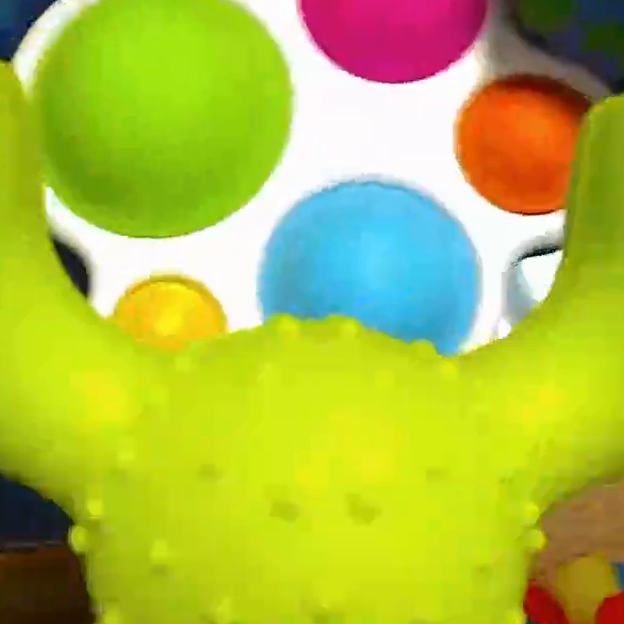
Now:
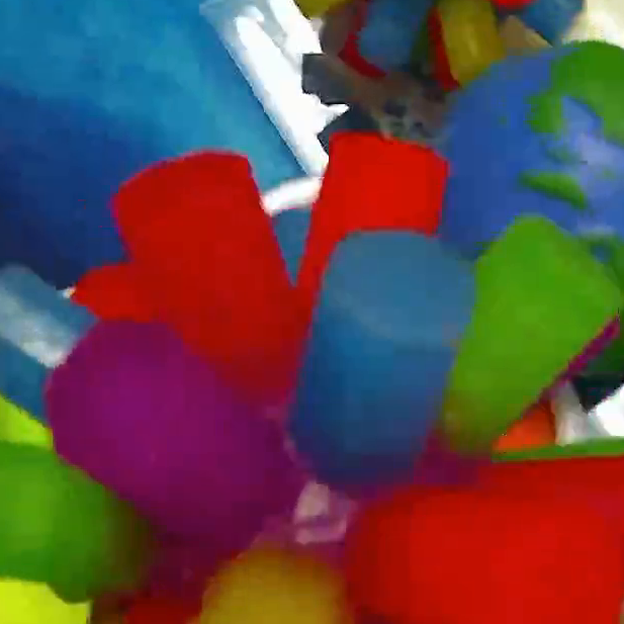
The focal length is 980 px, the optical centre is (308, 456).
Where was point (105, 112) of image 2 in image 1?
out of view
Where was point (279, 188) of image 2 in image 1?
out of view
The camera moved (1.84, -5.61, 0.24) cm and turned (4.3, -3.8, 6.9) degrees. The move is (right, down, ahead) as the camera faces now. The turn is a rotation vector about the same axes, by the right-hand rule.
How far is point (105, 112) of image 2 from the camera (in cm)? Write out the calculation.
Same point in image 1: out of view, so can't triangulate
Depth ≈ 24.3 cm
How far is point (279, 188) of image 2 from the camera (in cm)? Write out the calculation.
Same point in image 1: out of view, so can't triangulate
Depth ≈ 22.9 cm
